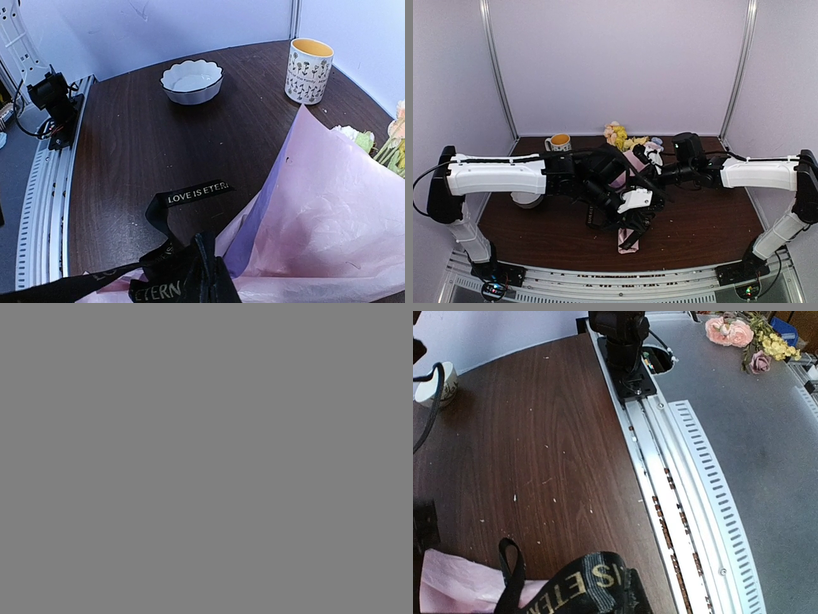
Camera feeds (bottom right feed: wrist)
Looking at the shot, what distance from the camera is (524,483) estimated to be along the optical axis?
11.72 inches

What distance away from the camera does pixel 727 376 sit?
1.232ft

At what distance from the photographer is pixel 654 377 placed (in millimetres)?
368

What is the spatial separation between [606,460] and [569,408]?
12.0 cm

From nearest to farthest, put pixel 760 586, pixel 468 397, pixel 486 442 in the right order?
pixel 760 586 → pixel 486 442 → pixel 468 397

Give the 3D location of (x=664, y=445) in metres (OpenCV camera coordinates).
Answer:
(0.066, -0.035, 0.316)

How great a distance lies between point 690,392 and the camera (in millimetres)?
355

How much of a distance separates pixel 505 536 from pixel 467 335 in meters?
0.501

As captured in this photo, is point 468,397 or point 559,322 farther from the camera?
point 559,322

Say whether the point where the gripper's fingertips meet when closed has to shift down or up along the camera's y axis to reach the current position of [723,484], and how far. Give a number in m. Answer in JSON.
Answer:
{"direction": "up", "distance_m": 0.030}

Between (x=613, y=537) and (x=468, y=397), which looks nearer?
(x=613, y=537)

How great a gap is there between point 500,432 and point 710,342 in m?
0.499

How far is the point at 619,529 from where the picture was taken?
0.273m

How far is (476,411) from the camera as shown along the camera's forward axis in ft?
1.159

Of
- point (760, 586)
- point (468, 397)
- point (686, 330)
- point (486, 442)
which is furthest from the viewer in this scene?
point (686, 330)

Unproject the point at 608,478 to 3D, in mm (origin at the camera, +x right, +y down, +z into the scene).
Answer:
(-18, 14, 300)

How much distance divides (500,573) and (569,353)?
0.431 metres

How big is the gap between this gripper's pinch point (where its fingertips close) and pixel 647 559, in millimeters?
180

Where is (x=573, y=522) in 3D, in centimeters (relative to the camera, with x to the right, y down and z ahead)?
(-6.4, 7.2, 27.7)

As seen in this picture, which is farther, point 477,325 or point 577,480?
point 477,325

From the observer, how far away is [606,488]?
0.966ft

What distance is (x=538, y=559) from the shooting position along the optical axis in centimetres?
25.7

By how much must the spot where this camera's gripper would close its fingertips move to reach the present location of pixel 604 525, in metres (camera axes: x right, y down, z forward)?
(-0.023, 0.022, 0.182)

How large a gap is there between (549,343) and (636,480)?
0.387m

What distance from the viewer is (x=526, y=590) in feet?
0.669

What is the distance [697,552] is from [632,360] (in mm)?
325

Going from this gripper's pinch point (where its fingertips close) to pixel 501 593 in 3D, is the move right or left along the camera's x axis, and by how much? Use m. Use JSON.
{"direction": "left", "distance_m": 0.143}
